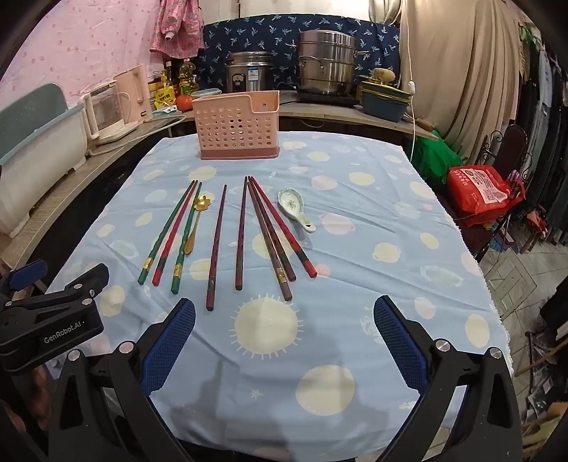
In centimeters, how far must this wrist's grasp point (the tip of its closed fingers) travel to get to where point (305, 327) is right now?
8.7

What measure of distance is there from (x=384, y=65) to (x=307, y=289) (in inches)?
51.42

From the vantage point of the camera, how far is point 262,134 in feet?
1.400

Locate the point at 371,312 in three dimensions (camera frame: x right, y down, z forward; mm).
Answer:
(89, 76, 208)

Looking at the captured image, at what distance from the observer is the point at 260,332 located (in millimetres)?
195

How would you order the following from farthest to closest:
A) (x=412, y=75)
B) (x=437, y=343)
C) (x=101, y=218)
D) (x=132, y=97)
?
1. (x=412, y=75)
2. (x=132, y=97)
3. (x=101, y=218)
4. (x=437, y=343)

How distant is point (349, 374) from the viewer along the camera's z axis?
16.4 centimetres

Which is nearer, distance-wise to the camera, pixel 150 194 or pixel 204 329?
pixel 204 329

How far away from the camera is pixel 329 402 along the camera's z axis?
5.75 inches

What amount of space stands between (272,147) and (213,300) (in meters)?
0.355

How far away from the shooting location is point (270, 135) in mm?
429

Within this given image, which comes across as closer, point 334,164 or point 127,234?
point 127,234

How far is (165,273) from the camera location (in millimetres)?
240

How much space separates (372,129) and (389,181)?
0.562m

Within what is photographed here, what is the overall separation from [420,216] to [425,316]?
18.9 cm

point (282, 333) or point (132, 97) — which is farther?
point (132, 97)

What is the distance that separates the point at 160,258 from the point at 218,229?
90mm

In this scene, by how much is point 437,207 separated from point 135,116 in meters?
0.983

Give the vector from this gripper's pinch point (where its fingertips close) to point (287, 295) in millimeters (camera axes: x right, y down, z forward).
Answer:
(1, 21, 91)

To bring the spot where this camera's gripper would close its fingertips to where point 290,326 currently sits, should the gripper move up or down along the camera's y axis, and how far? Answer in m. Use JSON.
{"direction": "down", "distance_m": 0.047}

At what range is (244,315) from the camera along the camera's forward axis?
0.208m

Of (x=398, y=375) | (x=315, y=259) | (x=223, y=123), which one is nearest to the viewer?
(x=398, y=375)

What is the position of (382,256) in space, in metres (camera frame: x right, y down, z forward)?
(0.124, 0.022, 0.262)

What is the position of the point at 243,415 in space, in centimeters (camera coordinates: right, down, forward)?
(-3.5, 14.7, 13.8)

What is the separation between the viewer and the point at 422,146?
0.807 meters

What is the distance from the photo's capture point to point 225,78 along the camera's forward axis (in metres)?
1.082

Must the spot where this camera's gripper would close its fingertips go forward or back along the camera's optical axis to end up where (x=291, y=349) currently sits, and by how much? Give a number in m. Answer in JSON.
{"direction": "forward", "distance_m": 0.054}
